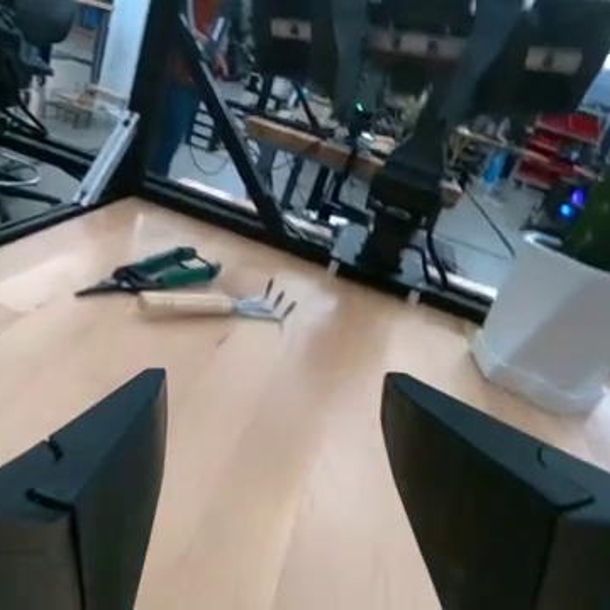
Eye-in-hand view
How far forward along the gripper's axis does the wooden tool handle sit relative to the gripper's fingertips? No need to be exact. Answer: 14 inches.
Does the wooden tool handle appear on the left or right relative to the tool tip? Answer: Pretty sure it's left.
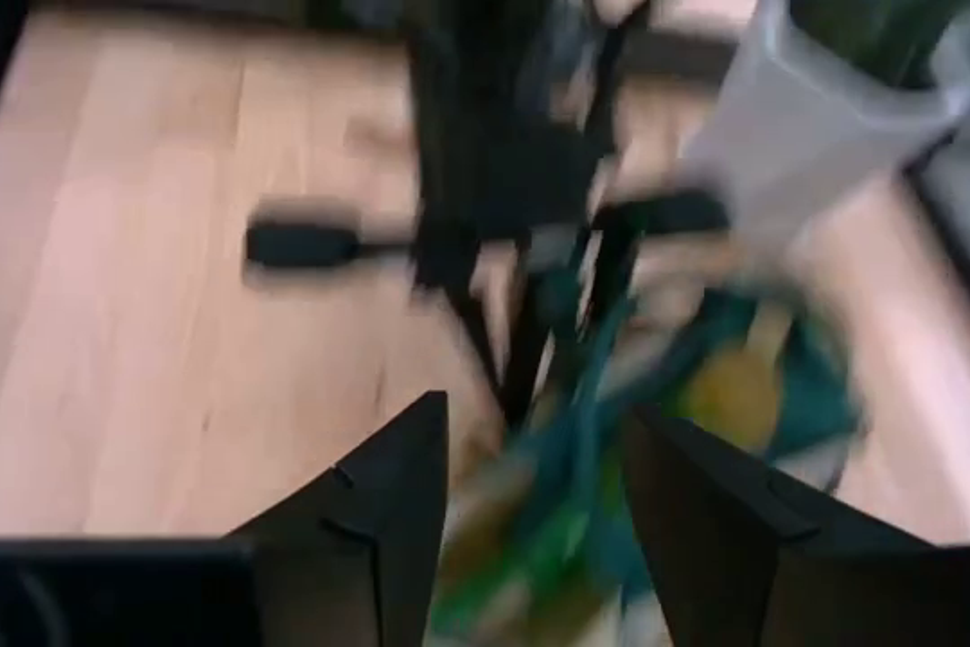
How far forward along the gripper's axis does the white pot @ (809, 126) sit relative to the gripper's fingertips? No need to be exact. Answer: 11 inches.
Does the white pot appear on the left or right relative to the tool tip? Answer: Pretty sure it's right.
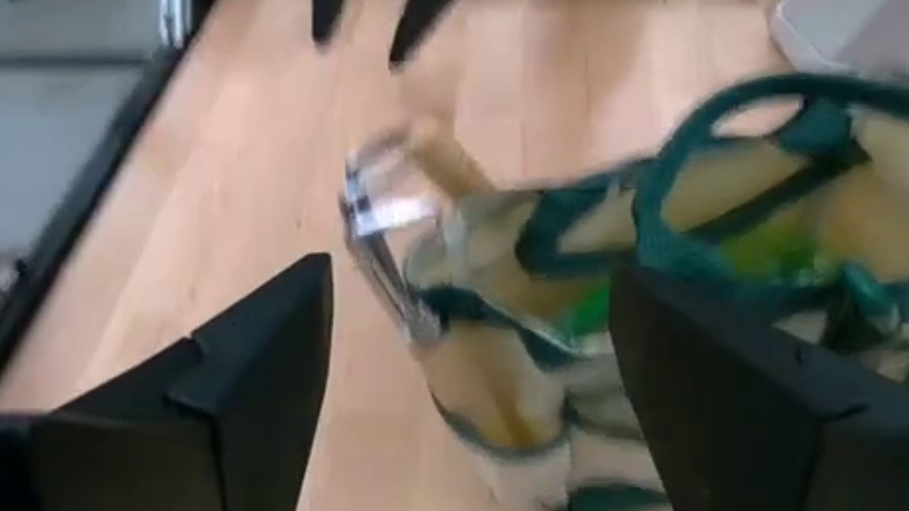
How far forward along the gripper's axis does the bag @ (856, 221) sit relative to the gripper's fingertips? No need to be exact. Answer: 5 inches.
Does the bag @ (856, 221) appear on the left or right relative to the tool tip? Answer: Pretty sure it's right.
